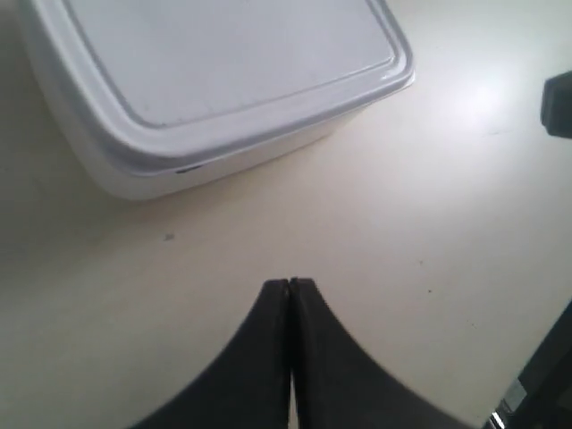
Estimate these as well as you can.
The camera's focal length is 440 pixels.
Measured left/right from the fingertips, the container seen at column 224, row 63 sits 2.3 centimeters to the left.
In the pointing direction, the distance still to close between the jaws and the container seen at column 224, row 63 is 6.6 centimeters.
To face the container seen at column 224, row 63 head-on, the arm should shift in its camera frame up.
